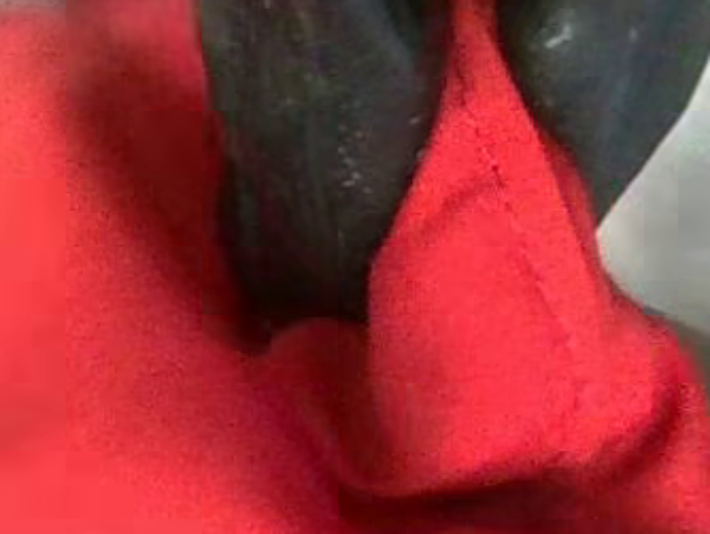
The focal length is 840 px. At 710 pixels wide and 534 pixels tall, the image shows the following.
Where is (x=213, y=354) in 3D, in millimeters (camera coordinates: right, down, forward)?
(-11, 7, 67)

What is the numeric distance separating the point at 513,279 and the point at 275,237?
0.060 feet

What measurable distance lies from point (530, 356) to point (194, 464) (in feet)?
0.09

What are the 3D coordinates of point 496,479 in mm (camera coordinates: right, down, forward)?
(11, 17, 65)

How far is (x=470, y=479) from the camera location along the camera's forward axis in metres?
0.06

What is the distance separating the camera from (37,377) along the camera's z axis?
0.07 meters

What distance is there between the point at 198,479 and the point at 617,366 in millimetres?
33

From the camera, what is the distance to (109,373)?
6.5 centimetres

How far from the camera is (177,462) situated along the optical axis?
0.06 meters

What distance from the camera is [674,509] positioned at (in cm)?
6.9

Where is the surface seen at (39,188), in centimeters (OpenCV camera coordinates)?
(-2.4, -0.6, 6.5)

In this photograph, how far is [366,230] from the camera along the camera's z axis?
0.201 feet

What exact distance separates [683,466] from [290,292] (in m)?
0.04

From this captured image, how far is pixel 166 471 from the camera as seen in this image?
63 mm

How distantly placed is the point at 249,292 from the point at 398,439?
1.8cm

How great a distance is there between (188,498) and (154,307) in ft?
0.05

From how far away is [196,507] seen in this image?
6.3 centimetres

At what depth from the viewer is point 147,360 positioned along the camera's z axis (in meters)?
0.07
